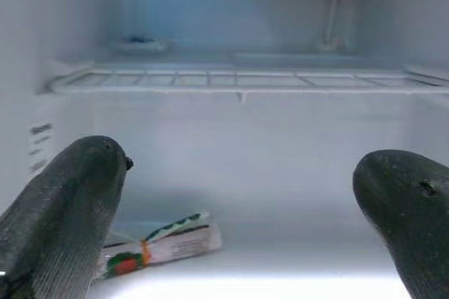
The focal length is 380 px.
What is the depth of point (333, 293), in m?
0.324
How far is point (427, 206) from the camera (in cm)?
7.4
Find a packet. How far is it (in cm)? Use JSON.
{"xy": [161, 246], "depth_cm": 37.5}
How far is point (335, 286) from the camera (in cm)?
33.3
